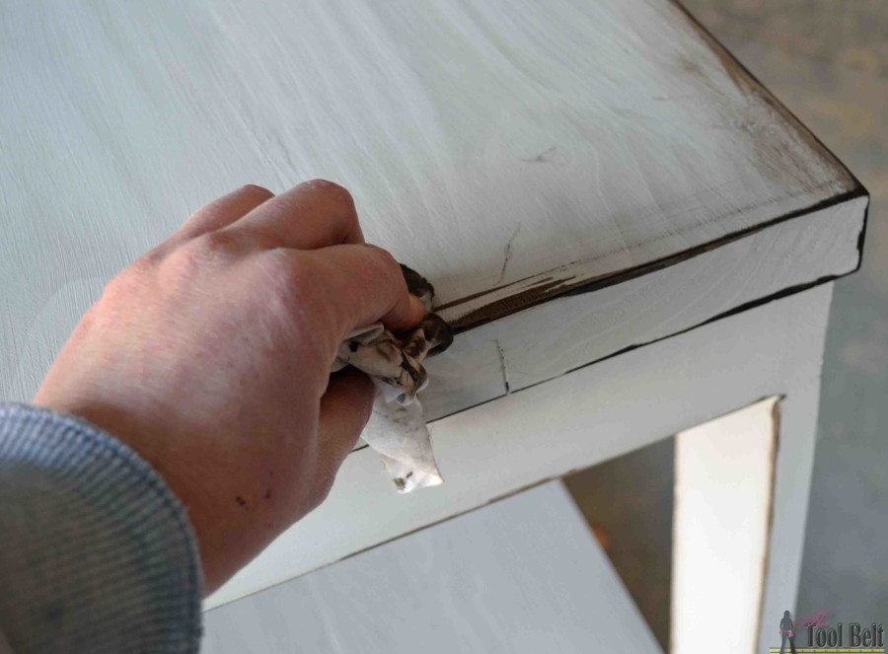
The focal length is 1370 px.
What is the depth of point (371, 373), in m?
0.406
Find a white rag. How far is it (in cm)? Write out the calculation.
Pixel: (400, 391)
Edges: (402, 266), (404, 491)
Span in pixels = sqrt((404 - 402)^2 + (491 - 266)^2) = 225 px
Real span ≈ 7.0 cm
Depth = focal length * real span / span in pixels = 1370 * 7.0 / 225 = 42.6 cm
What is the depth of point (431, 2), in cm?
55.9
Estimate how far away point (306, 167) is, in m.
0.485
